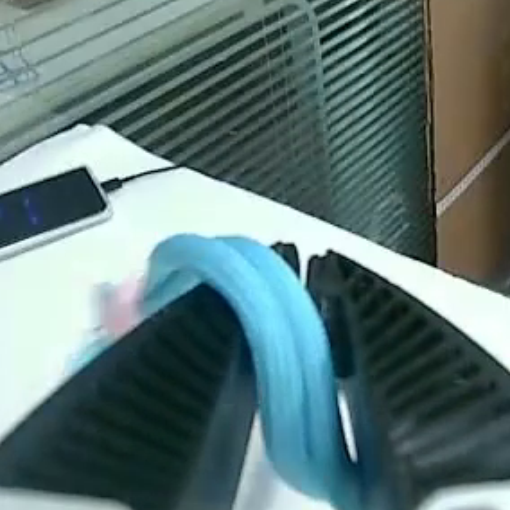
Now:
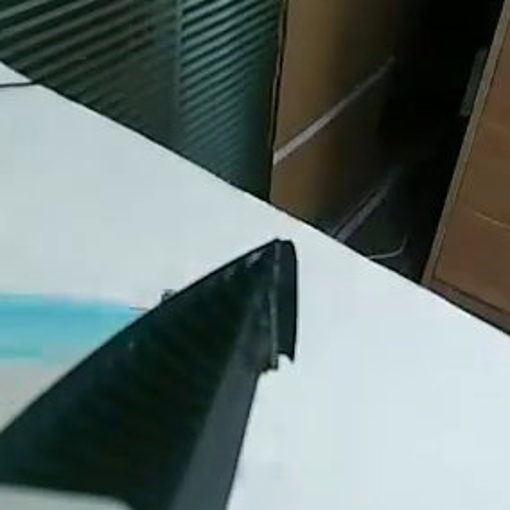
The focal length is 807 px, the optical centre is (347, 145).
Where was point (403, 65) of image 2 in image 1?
out of view
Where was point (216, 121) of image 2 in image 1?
[371, 179]
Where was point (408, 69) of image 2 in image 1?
out of view
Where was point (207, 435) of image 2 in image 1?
on the gripper
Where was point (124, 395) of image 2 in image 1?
on the gripper
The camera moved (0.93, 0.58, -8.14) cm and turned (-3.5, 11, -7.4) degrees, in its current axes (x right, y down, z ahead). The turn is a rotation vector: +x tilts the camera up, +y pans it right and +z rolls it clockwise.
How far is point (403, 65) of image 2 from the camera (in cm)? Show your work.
Match in image 1: out of view, so can't triangulate
Depth ≈ 184.3 cm
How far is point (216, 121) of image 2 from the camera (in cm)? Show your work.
Match in image 1: (371, 179)
Lens distortion: small
Corrected for the turn = (371, 179) rotated by (3.5, -11, 7.4) degrees = (214, 123)
Shift in x = 214 - 216 = -2 px, too small to triangulate
Depth ≈ 132.9 cm
